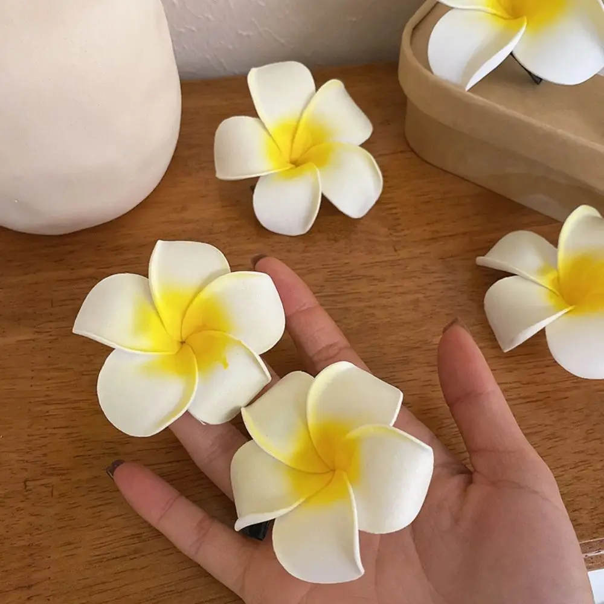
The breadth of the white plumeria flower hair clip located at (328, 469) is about 3.0 inches.
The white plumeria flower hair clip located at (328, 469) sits 14.0 inches from the camera.
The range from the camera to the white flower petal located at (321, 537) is 13.3 inches.
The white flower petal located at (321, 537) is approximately 1.1 inches in width.
